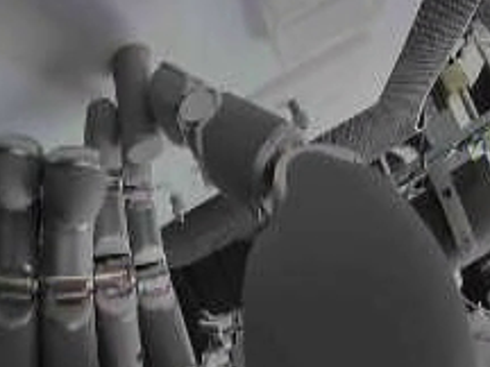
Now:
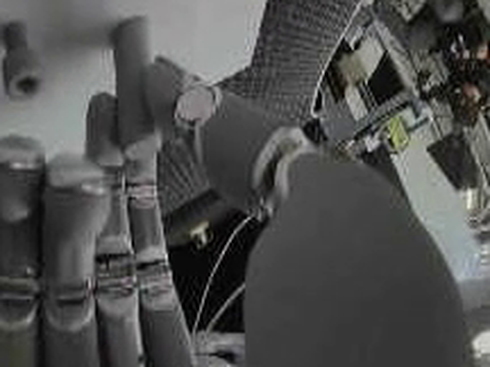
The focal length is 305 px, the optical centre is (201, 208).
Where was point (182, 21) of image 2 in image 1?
[349, 87]
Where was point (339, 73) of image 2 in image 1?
[442, 82]
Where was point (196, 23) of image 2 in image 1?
[354, 87]
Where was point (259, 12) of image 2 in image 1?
[386, 76]
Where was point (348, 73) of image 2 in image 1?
[451, 82]
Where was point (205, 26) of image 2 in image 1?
[358, 87]
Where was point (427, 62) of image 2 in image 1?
out of view
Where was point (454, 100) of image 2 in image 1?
out of view
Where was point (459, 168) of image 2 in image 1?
out of view
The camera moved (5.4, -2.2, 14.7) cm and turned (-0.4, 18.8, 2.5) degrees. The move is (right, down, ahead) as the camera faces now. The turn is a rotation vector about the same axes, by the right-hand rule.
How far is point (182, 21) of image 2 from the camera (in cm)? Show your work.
Same point in image 1: (349, 87)
Lens distortion: too large to triangulate
Depth ≈ 14.4 cm
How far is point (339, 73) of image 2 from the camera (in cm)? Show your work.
Same point in image 1: (442, 82)
Lens distortion: too large to triangulate
Depth ≈ 119.4 cm
